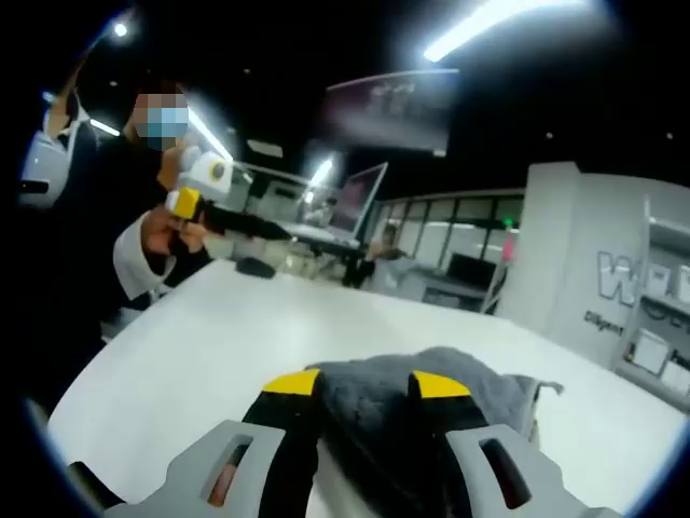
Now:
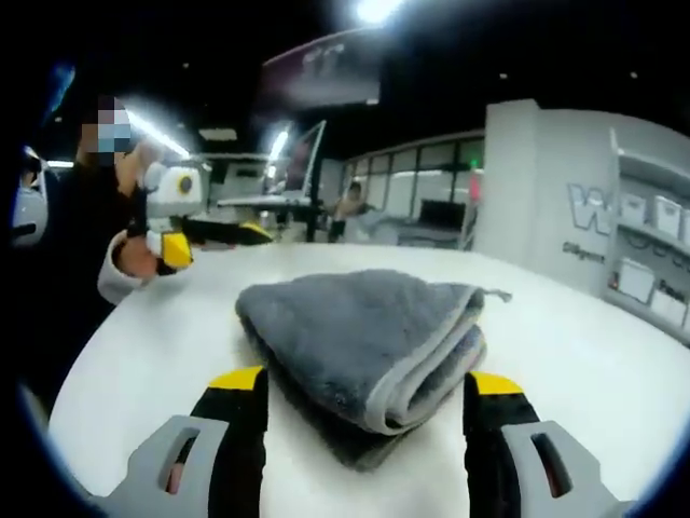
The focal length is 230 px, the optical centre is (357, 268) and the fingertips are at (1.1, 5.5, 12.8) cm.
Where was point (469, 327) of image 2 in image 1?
[532, 423]
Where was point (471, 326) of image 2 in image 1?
[533, 422]
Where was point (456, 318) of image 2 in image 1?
[526, 416]
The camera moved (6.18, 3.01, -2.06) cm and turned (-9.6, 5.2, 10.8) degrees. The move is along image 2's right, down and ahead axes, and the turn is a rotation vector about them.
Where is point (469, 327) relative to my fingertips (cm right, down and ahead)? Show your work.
Match in image 1: (532, 423)
Lens distortion: too large to triangulate
Estimated depth ≈ 16.4 cm
Right of the camera ≈ 8.9 cm
Down from the camera ≈ 4.7 cm
Offset = (right, down, depth) - fingertips = (8.9, 4.7, 16.4) - (1.1, 5.5, 12.8) = (7.8, -0.8, 3.6) cm
Would closing now pinch that exact spot? no
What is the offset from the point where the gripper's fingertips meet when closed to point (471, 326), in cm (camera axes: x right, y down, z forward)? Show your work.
Match in image 1: (533, 422)
Lens distortion: too large to triangulate
Estimated depth ≈ 16.8 cm
Right of the camera ≈ 9.3 cm
Down from the camera ≈ 4.8 cm
Offset = (right, down, depth) - fingertips = (9.3, 4.8, 16.8) - (1.1, 5.5, 12.8) = (8.2, -0.7, 4.0) cm
Would closing now pinch that exact spot? no
